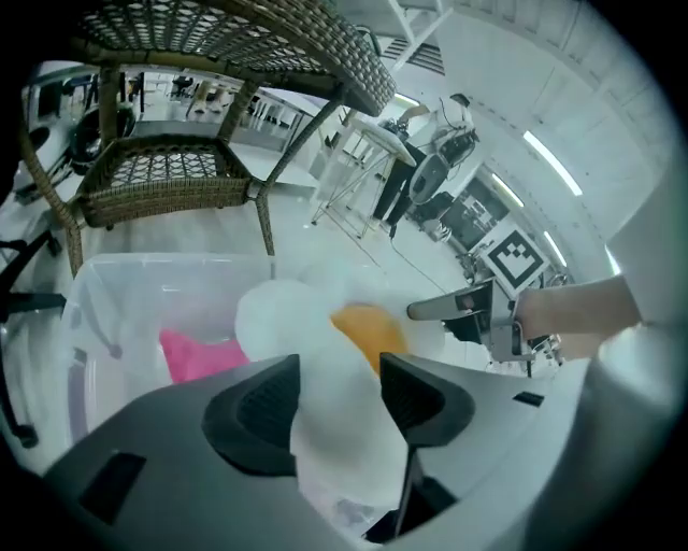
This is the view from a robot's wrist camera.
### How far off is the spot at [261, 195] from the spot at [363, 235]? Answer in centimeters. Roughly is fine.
That's roughly 110 centimeters.

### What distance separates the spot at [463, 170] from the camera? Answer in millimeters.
Somewhere near 3034 millimeters.

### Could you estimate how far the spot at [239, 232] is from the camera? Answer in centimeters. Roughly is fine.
That's 66 centimeters.

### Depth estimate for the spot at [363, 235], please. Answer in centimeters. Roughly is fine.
It's roughly 136 centimeters from the lens.

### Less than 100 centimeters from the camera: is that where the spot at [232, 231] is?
yes

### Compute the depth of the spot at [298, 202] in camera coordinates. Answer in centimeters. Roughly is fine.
The depth is 110 centimeters.

